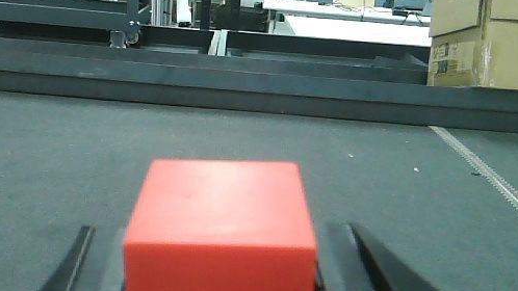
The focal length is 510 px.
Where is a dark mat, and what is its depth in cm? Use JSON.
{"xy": [6, 156], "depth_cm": 72.7}
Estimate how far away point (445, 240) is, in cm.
60.1
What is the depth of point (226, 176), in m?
0.10
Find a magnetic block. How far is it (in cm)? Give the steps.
Pixel: (218, 271)
Edges: (125, 272), (316, 272)
Apparent size = 316 − 125 = 191 px
True size ≈ 3.3 cm
Distance = focal length × true size ÷ apparent size = 510 × 3.3 ÷ 191 = 8.8 cm
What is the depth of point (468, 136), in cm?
94.0
